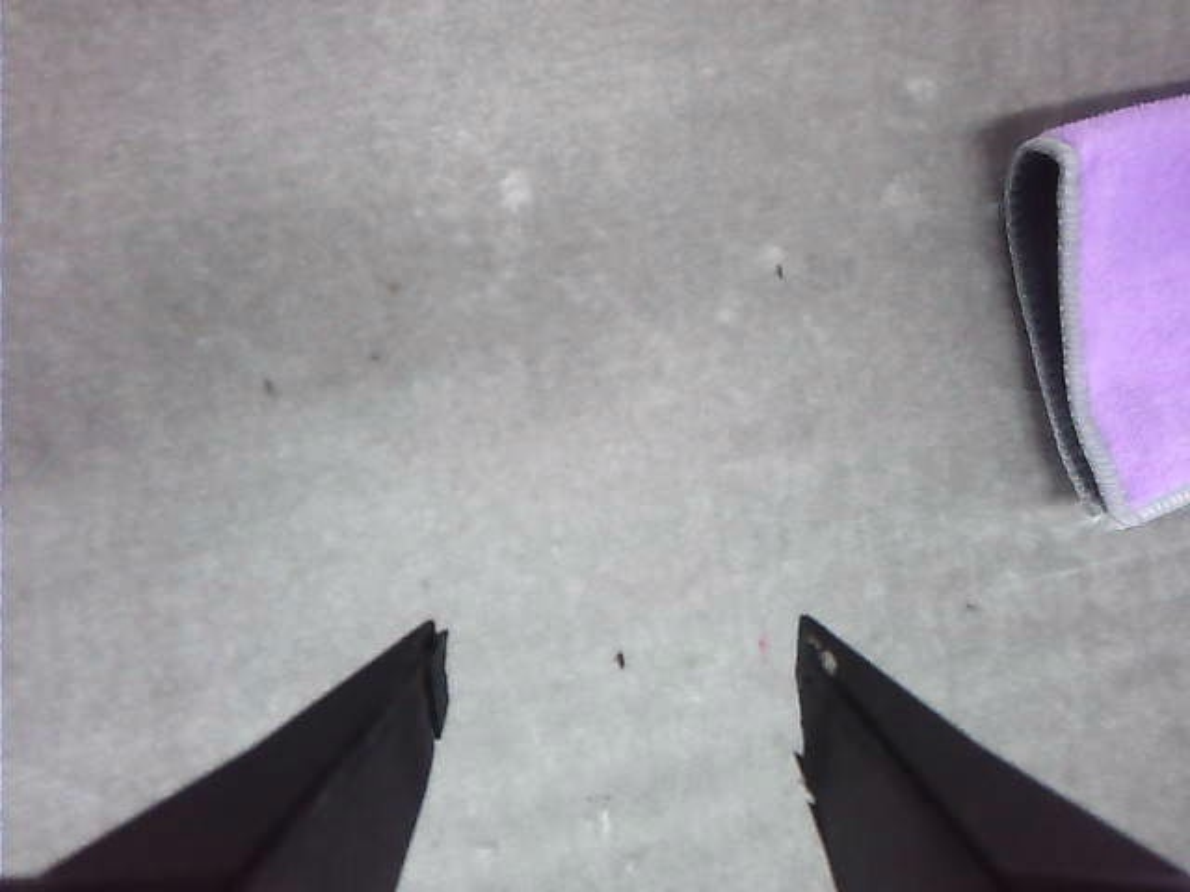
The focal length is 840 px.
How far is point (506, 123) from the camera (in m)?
0.239
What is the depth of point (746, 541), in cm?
25.7
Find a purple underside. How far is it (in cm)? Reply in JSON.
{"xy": [1135, 149], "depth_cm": 24.8}
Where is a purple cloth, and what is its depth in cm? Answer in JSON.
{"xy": [1097, 205], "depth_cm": 24.6}
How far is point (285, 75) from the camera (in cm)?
22.8
